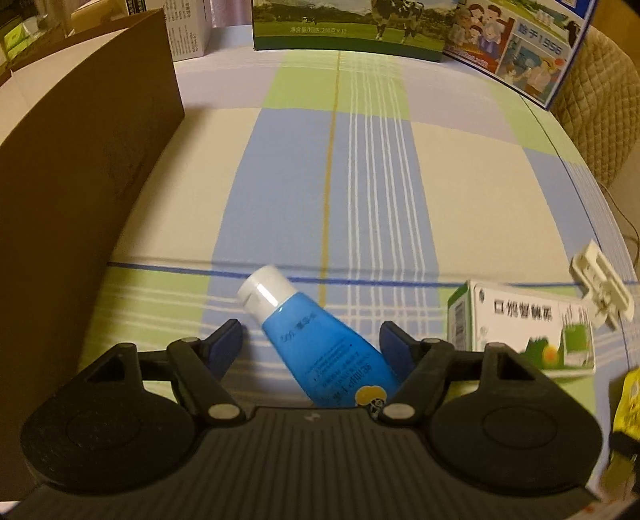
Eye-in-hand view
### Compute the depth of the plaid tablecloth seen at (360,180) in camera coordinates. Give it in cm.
21.0 cm

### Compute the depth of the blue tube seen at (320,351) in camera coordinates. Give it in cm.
13.3 cm

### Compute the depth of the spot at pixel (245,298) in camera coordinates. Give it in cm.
14.6 cm

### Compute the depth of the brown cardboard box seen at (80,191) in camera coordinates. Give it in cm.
12.8 cm

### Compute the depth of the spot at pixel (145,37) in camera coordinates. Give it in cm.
14.1 cm

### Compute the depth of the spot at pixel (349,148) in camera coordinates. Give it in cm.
22.6 cm

